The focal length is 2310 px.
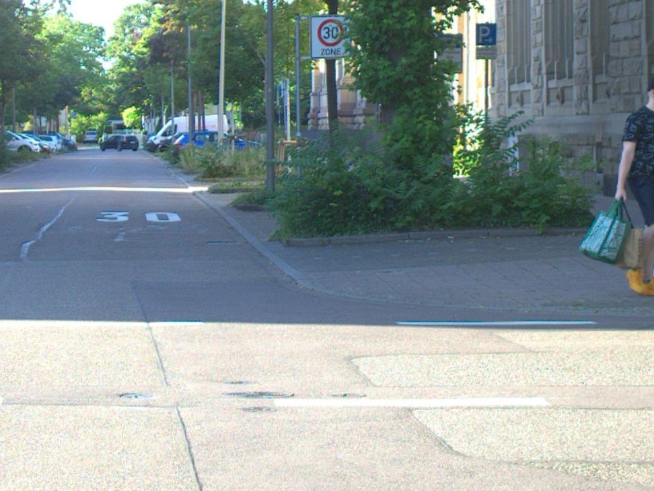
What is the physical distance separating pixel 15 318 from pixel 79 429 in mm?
6788

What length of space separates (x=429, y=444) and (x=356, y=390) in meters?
2.22

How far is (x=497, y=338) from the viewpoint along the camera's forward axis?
16765mm

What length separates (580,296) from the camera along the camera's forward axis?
20916 mm

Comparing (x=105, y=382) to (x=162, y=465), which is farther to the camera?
(x=105, y=382)

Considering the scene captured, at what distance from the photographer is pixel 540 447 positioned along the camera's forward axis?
37.0 ft

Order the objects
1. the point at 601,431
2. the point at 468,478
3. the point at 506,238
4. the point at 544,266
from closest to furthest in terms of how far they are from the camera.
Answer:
the point at 468,478 < the point at 601,431 < the point at 544,266 < the point at 506,238

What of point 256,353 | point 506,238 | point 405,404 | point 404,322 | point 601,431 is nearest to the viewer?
point 601,431

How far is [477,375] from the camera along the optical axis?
14.2 metres

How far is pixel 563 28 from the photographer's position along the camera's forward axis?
163ft

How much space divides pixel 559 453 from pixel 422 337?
5.61 metres

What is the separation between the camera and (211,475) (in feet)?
33.7

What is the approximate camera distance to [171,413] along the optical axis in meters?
12.4

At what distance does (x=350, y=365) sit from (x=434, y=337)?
205cm

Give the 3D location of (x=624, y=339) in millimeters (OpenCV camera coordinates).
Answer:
(2132, 668, 16710)

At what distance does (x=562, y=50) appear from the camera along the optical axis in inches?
1968

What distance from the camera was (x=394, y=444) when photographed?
11.2 meters

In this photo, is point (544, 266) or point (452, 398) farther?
point (544, 266)

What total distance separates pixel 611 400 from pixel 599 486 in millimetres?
2862

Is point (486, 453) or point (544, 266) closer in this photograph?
point (486, 453)

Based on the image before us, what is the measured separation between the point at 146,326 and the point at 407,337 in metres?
2.18

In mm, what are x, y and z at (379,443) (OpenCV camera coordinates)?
(250, 954, 11247)

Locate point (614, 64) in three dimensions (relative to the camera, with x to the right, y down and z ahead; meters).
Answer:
(5.56, -3.48, 44.84)
